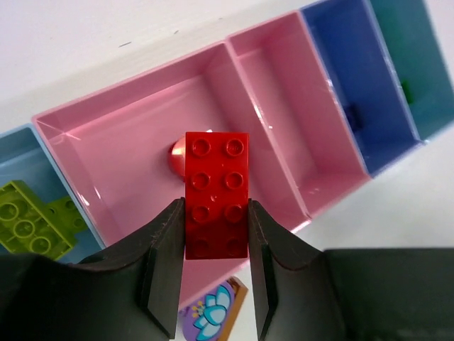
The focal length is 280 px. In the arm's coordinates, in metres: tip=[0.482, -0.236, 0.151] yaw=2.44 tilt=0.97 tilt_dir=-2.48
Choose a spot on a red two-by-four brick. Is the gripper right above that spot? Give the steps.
Red two-by-four brick: pixel (216, 171)
Spot straight below the gripper: (217, 205)
Offset right in the picture ~ -0.004 m
Offset up in the picture ~ 0.017 m
Picture right, in the arm's axes = (cos(yaw), sin(yaw)) = (cos(2.44), sin(2.44)) = (-0.764, 0.645)
Picture up, in the arm's axes = (-sin(yaw), cos(yaw)) = (-0.645, -0.764)
Move = offset right * picture right + offset up * picture up = -0.004 * (-0.764, 0.645) + 0.017 * (-0.645, -0.764) = (-0.008, -0.016) m
New position = tip + move = (0.482, -0.236) + (-0.008, -0.016) = (0.474, -0.252) m
Distance to move = sqrt((-0.008)**2 + (-0.016)**2) = 0.018 m
Lined up (within 0.02 m)? 0.018 < 0.02, so yes
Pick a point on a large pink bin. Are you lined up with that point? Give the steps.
Large pink bin: pixel (114, 136)
Spot straight below the gripper: (217, 205)
Offset right in the picture ~ -0.066 m
Offset up in the picture ~ 0.058 m
Picture right, in the arm's axes = (cos(yaw), sin(yaw)) = (cos(2.44), sin(2.44)) = (-0.764, 0.645)
Picture up, in the arm's axes = (-sin(yaw), cos(yaw)) = (-0.645, -0.764)
Move = offset right * picture right + offset up * picture up = -0.066 * (-0.764, 0.645) + 0.058 * (-0.645, -0.764) = (0.013, -0.087) m
New position = tip + move = (0.482, -0.236) + (0.013, -0.087) = (0.495, -0.323) m
Distance to move = sqrt(0.013**2 + (-0.087)**2) = 0.088 m
Lined up (within 0.02 m)? 0.088 >= 0.02, so no
